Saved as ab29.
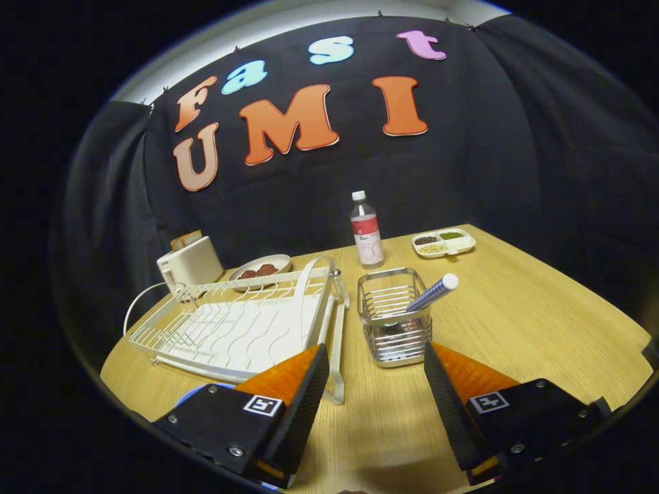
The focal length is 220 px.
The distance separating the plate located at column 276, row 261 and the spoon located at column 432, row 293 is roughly 602 millimeters.
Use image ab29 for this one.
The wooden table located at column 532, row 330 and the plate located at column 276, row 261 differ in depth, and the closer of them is the wooden table.
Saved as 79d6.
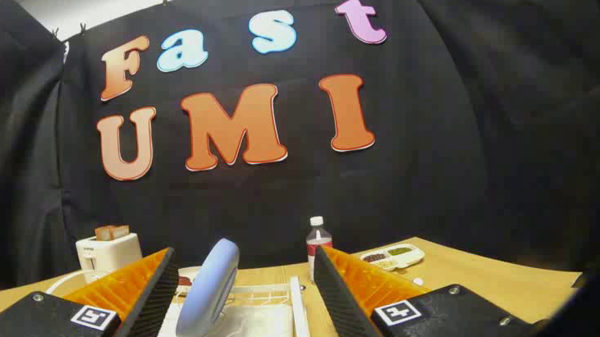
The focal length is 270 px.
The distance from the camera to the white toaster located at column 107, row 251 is 491 millimeters.
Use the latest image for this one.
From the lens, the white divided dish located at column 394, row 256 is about 648 millimeters away.
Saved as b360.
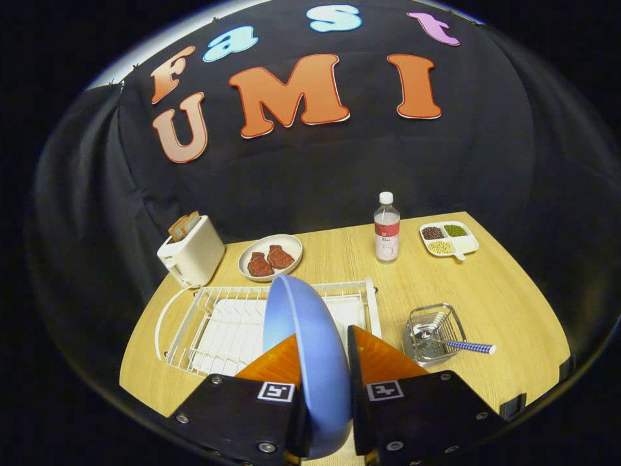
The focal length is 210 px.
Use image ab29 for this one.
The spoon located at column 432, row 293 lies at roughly 141 millimeters from the camera.
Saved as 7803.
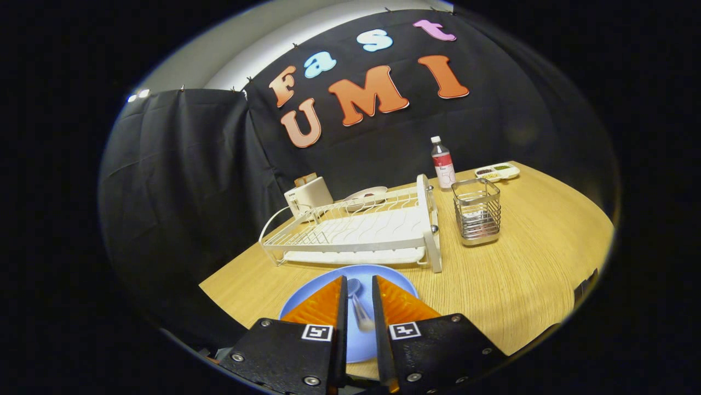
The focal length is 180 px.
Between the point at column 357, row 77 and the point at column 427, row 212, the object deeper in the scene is the point at column 357, row 77.
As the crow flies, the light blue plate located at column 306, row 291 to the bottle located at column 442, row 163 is 514 millimeters.
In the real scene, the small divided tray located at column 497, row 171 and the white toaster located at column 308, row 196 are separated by 706 millimeters, point to point.
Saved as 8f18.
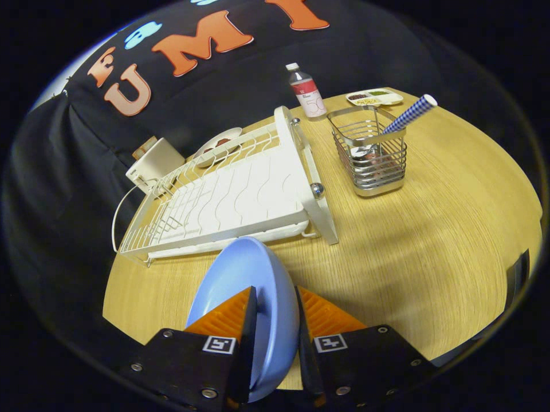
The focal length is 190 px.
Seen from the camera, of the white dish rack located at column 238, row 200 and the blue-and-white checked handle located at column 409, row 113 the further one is the white dish rack.
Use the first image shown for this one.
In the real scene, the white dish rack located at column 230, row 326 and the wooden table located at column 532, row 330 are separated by 487 millimeters, point to point.
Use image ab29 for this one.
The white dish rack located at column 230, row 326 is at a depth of 374 millimeters.
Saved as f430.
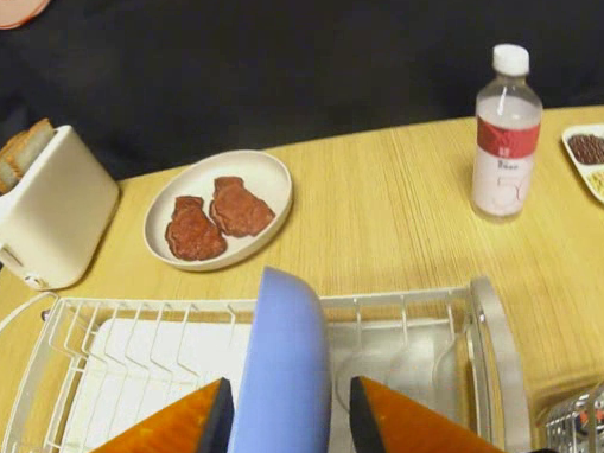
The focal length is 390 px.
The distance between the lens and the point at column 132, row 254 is 460 millimeters.
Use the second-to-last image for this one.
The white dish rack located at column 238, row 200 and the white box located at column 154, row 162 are 383 millimeters apart.
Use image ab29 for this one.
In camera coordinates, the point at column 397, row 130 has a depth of 635 millimeters.
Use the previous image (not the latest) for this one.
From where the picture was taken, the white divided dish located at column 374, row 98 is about 387 millimeters away.
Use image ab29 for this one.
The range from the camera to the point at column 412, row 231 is 758 millimeters.
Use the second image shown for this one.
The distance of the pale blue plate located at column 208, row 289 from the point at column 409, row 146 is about 847 millimeters.
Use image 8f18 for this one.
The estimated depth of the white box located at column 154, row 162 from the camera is 491 millimeters.
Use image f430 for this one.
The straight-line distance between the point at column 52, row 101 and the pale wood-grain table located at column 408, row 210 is 667 millimeters.
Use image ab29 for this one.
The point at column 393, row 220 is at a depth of 751 millimeters.
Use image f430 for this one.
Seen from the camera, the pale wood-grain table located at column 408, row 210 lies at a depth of 403 millimeters.
